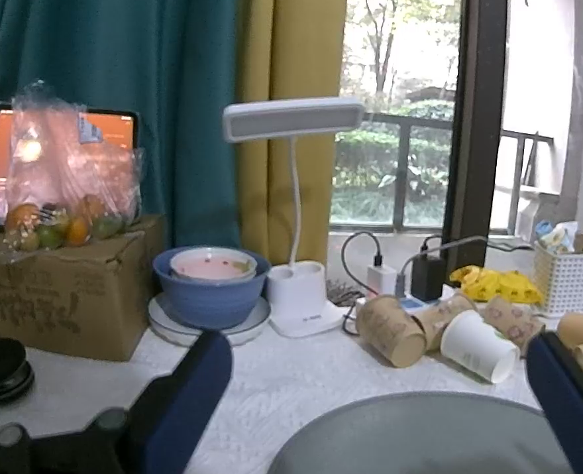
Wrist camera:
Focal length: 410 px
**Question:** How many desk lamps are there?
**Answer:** There is one desk lamp.

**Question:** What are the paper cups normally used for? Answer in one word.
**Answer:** Drinking

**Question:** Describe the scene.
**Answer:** A light-coloured table by a window holds a cardboard box with a clear bag of fruit on it, stacked bowls, a white lamp and several paper cups lying on their sides. Teal and yellow curtains hang behind the table, and greenery is visible outside. Dark gripper fingers reach in from the lower edges, with a grey rounded surface between them.

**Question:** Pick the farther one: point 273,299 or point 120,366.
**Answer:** point 273,299

